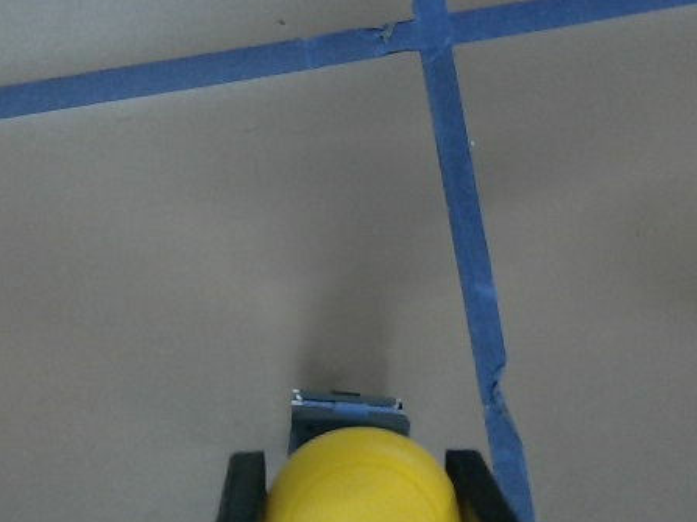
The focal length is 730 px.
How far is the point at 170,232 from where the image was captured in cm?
22.1

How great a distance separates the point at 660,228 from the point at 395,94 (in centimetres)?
9.1

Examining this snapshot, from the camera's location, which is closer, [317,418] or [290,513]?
[290,513]

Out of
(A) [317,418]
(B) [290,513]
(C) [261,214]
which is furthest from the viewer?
(C) [261,214]

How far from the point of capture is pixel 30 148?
8.62 inches

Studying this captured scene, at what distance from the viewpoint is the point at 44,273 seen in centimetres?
21.9

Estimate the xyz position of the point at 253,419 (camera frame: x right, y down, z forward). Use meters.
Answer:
(-0.029, 0.049, 0.223)

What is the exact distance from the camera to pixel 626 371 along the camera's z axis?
9.02 inches

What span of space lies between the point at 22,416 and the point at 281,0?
0.498ft

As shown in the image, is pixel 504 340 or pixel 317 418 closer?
pixel 317 418

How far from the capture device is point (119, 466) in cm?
22.1

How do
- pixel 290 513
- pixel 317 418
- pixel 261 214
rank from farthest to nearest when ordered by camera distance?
pixel 261 214 → pixel 317 418 → pixel 290 513

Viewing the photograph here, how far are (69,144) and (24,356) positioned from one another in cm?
6.7

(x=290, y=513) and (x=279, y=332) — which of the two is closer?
(x=290, y=513)

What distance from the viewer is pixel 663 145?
229mm

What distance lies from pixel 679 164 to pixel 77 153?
0.611 ft

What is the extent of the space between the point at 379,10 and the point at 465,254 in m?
0.081

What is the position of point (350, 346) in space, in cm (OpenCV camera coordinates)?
(0.0, 2.6, 22.5)

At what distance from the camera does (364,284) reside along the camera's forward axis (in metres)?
0.225

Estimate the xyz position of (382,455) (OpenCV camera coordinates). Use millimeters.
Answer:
(7, 40, 153)

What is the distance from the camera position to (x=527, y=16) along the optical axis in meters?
0.227

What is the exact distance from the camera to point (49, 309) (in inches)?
8.64

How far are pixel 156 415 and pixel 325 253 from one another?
0.072m
